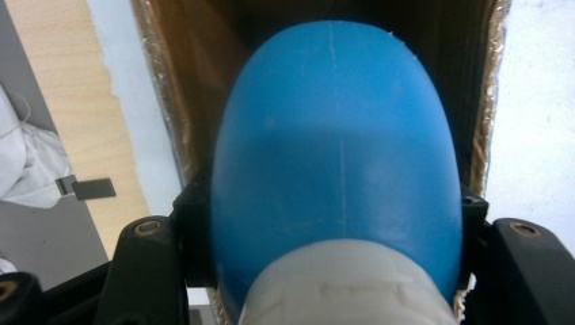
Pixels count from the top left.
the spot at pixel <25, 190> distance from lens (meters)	1.037
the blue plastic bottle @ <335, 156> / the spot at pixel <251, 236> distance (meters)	0.026
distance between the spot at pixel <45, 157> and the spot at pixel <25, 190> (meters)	0.160
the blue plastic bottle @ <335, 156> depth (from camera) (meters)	0.065
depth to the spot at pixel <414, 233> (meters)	0.065
